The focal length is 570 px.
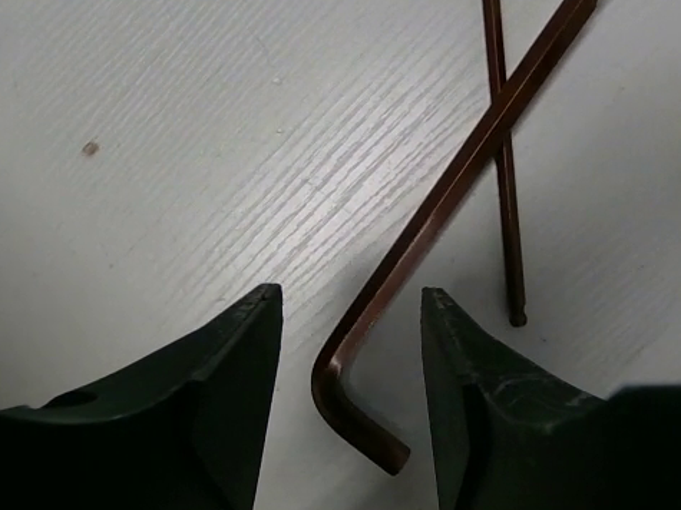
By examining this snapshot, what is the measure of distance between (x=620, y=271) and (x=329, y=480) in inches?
5.03

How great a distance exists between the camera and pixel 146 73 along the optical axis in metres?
0.210

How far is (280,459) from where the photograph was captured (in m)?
0.211

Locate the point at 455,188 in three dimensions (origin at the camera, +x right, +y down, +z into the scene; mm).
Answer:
(40, -23, 192)

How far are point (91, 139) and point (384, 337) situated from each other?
133 millimetres

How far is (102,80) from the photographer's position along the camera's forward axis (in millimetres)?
213

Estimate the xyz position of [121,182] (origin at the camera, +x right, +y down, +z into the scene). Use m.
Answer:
(-0.082, -0.027, 0.214)

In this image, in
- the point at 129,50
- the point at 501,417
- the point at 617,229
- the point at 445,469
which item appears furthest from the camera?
the point at 129,50

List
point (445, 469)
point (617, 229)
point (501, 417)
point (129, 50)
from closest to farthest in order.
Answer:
point (501, 417)
point (445, 469)
point (617, 229)
point (129, 50)

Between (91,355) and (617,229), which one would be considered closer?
(617,229)

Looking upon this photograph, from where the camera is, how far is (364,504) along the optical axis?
208mm

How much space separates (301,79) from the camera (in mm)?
201

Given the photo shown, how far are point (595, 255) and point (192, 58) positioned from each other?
0.526 feet

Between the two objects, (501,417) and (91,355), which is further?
(91,355)

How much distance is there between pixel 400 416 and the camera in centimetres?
20.3

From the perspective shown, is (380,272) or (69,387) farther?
(69,387)

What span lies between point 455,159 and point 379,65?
0.043m

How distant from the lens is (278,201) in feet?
0.673

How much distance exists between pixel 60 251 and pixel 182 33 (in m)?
0.095

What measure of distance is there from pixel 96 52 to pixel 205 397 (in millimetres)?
173

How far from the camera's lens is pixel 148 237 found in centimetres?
21.4

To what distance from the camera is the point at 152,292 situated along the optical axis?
0.706 feet

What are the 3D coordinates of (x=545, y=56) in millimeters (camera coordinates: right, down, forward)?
(69, -67, 183)
